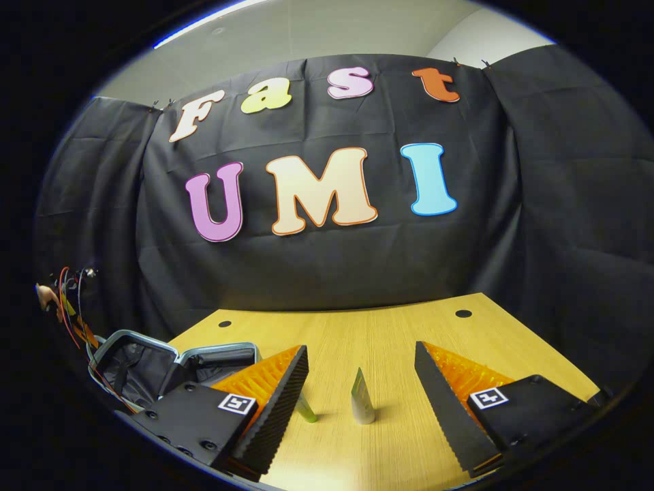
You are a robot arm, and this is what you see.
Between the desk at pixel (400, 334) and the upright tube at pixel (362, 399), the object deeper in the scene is the desk.
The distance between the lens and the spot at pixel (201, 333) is 656 mm.
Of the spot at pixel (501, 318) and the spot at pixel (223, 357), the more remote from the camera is the spot at pixel (501, 318).
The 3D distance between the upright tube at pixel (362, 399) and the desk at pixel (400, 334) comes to 369 mm.
